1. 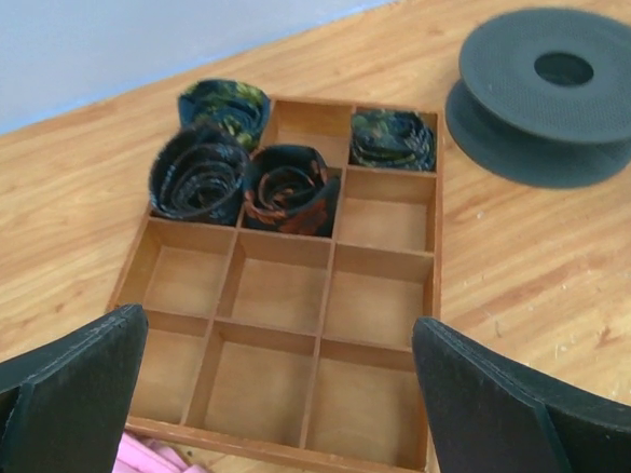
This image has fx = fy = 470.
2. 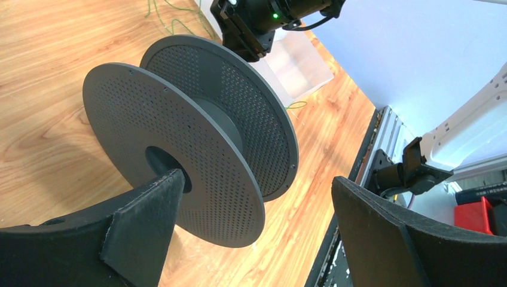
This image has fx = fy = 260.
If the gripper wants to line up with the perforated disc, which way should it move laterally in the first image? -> right
